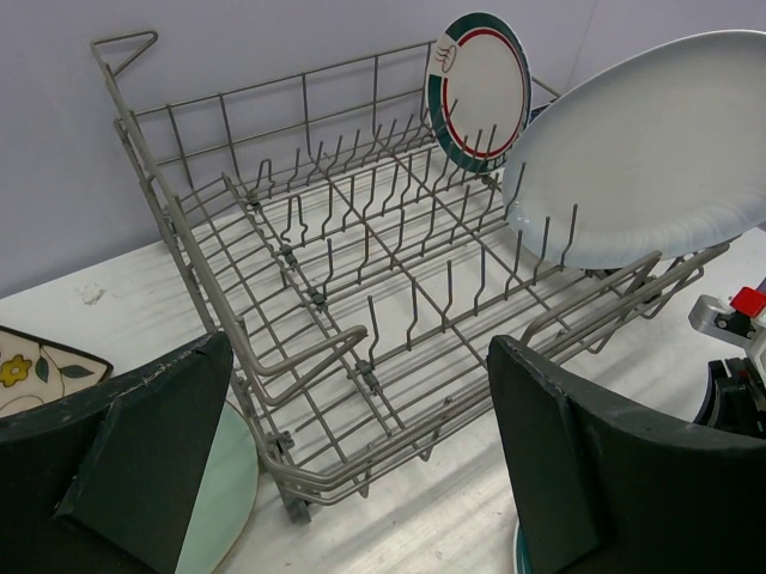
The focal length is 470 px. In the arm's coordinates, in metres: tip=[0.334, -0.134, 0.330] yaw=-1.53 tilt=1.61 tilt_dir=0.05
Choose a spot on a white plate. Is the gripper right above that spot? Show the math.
White plate: at (655, 146)
Where the gripper would land: (355, 567)
Error right in the picture ~ 0.281 m
Error up in the picture ~ 0.327 m
Picture right, in the arm's axes = (cos(yaw), sin(yaw)) = (cos(-1.53), sin(-1.53)) = (0.041, -0.999)
Picture up, in the arm's axes = (-sin(yaw), cos(yaw)) = (0.999, 0.041)
Move = error right * picture right + error up * picture up = 0.281 * (0.041, -0.999) + 0.327 * (0.999, 0.041) = (0.338, -0.267) m
Goal = tip + move = (0.334, -0.134) + (0.338, -0.267) = (0.672, -0.401) m
Distance to move = sqrt(0.338**2 + (-0.267)**2) = 0.431 m
Lined up (within 0.02 m)? 0.431 >= 0.02, so no
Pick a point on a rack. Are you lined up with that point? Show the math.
Rack: at (360, 268)
Where the gripper would land: (355, 567)
Error right in the picture ~ -0.006 m
Error up in the picture ~ 0.317 m
Picture right, in the arm's axes = (cos(yaw), sin(yaw)) = (cos(-1.53), sin(-1.53)) = (0.041, -0.999)
Picture up, in the arm's axes = (-sin(yaw), cos(yaw)) = (0.999, 0.041)
Move = error right * picture right + error up * picture up = -0.006 * (0.041, -0.999) + 0.317 * (0.999, 0.041) = (0.316, 0.019) m
Goal = tip + move = (0.334, -0.134) + (0.316, 0.019) = (0.650, -0.115) m
Distance to move = sqrt(0.316**2 + 0.019**2) = 0.317 m
Lined up (within 0.02 m)? 0.317 >= 0.02, so no
